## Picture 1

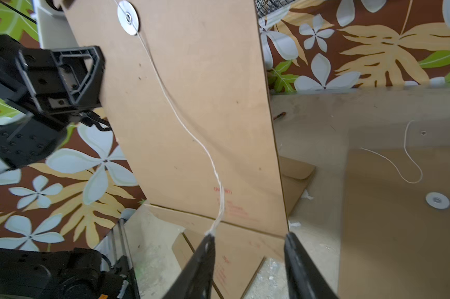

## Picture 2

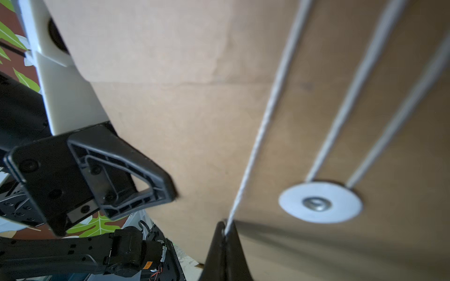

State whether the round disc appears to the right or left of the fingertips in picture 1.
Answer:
right
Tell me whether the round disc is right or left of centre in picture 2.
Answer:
right
